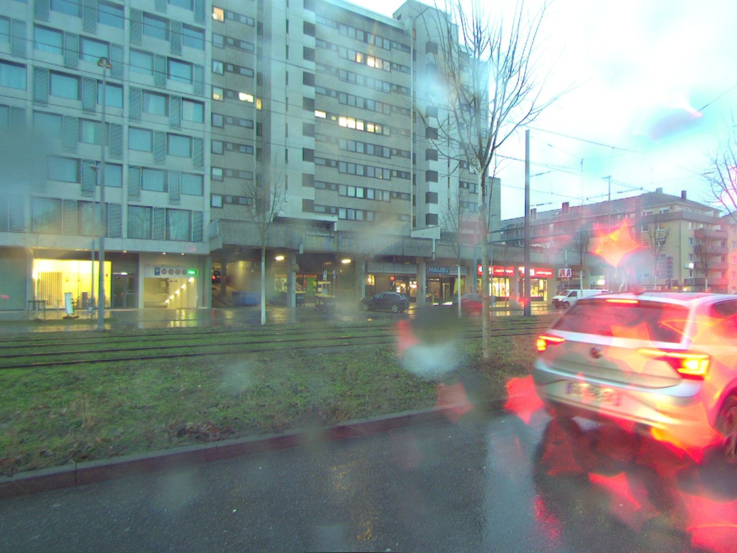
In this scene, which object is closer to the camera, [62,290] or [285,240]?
[62,290]

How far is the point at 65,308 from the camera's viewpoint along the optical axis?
87.1 feet

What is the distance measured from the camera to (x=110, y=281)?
33995mm

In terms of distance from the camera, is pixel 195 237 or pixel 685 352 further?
pixel 195 237

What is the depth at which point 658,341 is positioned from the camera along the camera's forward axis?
151 inches

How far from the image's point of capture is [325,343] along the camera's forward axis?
1010 centimetres

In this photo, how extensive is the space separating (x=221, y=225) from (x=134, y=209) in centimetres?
772

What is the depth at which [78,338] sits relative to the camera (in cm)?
1077

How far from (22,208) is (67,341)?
25957 mm

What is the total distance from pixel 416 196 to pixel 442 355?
54.6 meters

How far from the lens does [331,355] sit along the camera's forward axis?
836 cm

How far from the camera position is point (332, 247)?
40.4 metres

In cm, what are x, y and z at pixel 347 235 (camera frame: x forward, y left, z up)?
(4121, 196, 360)

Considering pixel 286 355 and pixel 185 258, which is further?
pixel 185 258

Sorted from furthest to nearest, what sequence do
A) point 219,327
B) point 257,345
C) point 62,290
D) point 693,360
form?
1. point 62,290
2. point 219,327
3. point 257,345
4. point 693,360

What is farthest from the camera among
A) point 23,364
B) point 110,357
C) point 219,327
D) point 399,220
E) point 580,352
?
point 399,220

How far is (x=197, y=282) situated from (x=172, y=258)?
2719 millimetres

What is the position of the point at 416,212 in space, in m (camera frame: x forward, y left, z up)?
(62.02, -6.43, 8.40)

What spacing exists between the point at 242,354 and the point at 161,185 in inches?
1201

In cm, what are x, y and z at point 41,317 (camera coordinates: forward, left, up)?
(2449, 1804, -218)

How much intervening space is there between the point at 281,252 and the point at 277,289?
13.0 feet

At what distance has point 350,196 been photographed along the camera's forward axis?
5658 centimetres

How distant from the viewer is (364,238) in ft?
121
